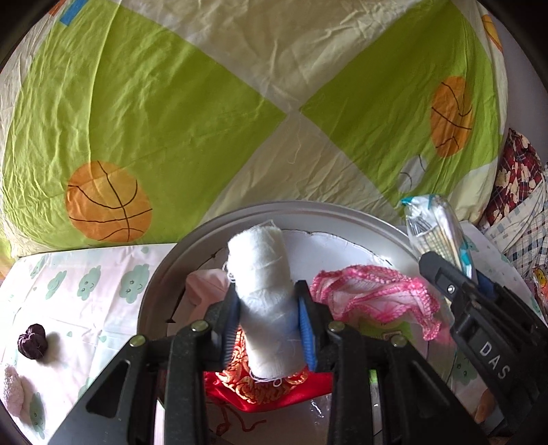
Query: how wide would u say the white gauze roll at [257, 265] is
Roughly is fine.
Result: The physical width of the white gauze roll at [257, 265] comes out to 3 cm.
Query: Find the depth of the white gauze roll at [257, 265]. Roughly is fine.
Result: Seen from the camera, the white gauze roll at [257, 265] lies at a depth of 10 cm.
